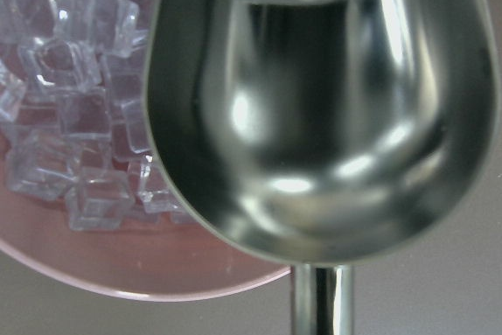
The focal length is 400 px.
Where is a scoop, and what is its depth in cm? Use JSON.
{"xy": [321, 130], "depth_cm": 14.0}
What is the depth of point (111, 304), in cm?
26.2
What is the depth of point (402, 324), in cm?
30.2
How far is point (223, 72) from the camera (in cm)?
13.2
